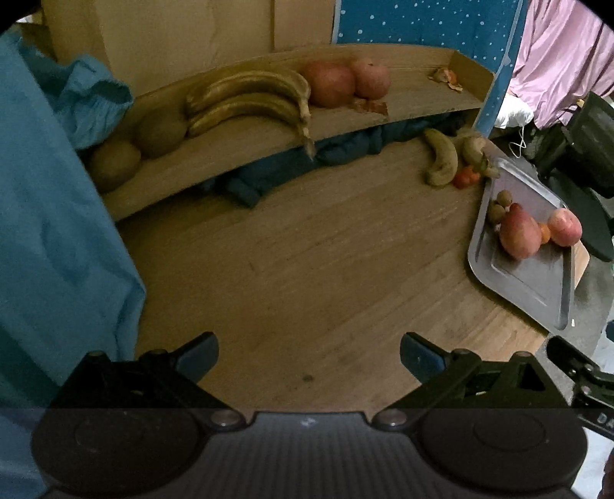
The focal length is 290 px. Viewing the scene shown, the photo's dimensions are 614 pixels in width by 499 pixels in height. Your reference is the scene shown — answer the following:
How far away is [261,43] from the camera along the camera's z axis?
0.926 ft

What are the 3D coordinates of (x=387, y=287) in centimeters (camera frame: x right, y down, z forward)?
(8.4, 2.3, 29.5)

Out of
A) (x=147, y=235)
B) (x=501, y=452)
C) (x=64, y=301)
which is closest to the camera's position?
(x=501, y=452)

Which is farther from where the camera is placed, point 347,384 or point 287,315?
point 287,315

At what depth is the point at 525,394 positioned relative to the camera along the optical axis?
59 mm

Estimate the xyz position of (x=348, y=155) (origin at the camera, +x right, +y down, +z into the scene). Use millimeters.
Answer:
(56, -153, 371)

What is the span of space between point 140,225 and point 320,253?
0.231 m

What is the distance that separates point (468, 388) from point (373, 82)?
0.386m

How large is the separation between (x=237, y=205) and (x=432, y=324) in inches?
10.40

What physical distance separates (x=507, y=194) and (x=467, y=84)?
26.5 cm

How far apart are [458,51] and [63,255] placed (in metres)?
0.710

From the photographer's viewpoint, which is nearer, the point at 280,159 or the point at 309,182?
the point at 280,159

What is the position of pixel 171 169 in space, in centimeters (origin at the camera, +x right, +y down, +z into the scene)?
(-14.8, -10.5, 27.1)

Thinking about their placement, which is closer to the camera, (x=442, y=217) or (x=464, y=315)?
(x=464, y=315)

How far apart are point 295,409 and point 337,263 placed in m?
0.156

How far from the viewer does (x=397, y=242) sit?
12.76 inches

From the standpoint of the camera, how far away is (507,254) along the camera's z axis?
0.326 m

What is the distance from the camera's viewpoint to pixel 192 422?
2.15 inches

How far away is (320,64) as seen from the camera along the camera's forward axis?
0.299 meters

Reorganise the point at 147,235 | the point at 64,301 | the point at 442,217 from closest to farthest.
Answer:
the point at 64,301 < the point at 147,235 < the point at 442,217

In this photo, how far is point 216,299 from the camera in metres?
0.279

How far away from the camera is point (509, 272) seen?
0.314m

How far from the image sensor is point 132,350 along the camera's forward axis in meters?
0.238
